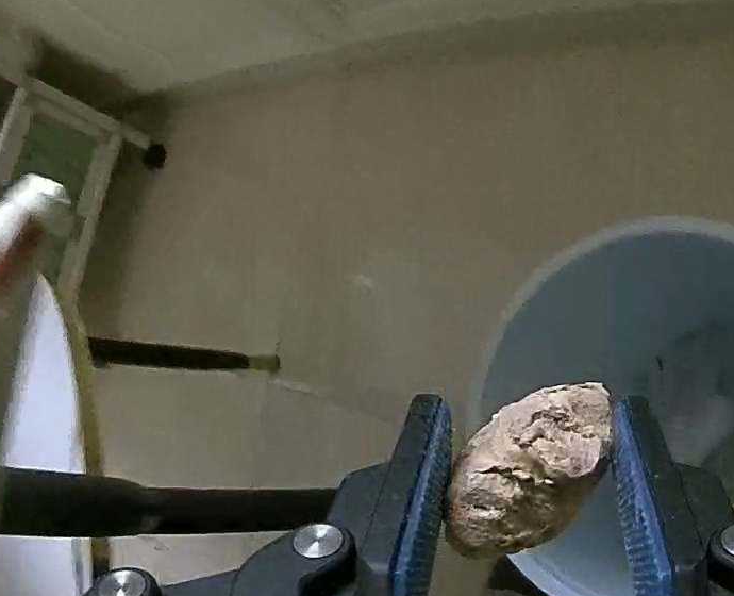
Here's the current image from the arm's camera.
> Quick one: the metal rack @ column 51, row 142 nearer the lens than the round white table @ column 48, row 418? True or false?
False.
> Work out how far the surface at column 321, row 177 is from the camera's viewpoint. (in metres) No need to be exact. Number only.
0.99
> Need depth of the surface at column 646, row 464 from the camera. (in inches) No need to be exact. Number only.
4
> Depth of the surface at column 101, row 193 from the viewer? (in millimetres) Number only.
1224
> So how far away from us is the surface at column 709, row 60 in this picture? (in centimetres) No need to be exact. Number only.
64
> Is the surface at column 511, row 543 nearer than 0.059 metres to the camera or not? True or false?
False.
